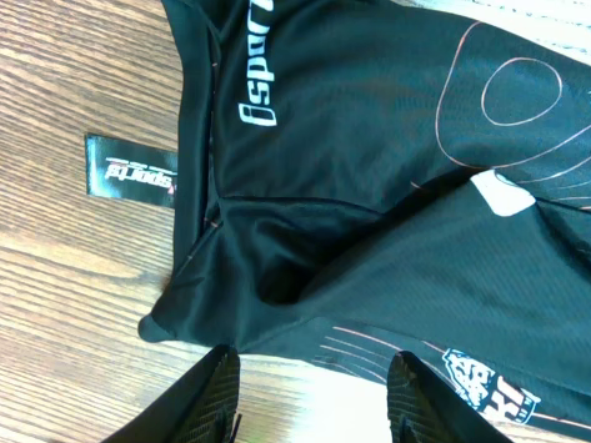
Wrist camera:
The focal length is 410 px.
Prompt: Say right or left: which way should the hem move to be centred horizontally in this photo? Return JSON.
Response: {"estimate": "right"}

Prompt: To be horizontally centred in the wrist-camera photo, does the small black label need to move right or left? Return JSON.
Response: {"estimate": "right"}

